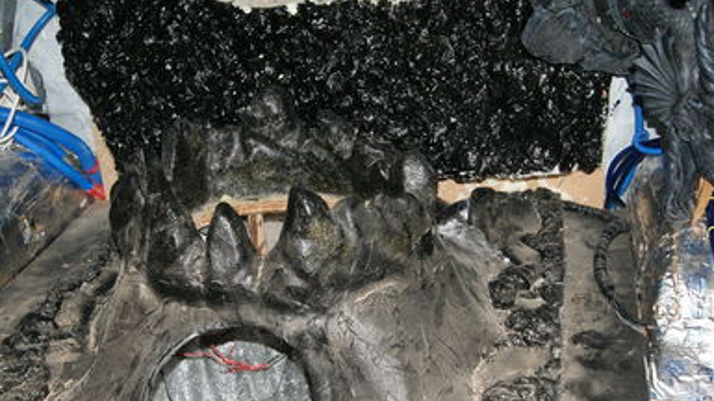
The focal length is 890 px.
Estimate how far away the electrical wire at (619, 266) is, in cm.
159.6
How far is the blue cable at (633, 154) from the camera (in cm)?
192.0
